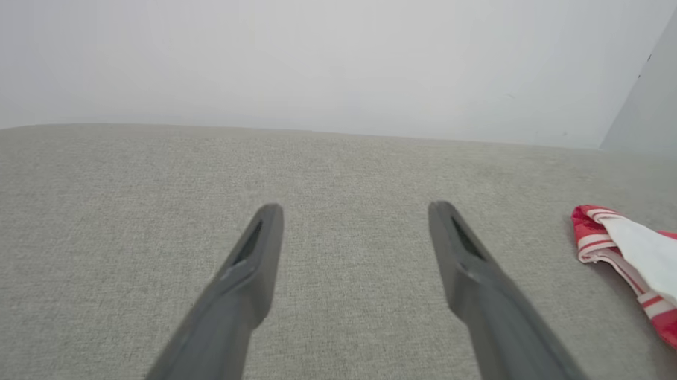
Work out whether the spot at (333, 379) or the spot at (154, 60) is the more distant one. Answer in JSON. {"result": "spot at (154, 60)"}
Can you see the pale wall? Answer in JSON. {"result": true}
